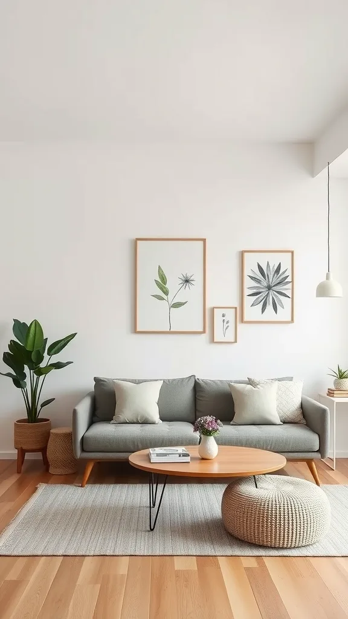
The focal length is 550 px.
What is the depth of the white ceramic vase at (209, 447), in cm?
368.9
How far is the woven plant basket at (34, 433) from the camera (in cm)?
488.3
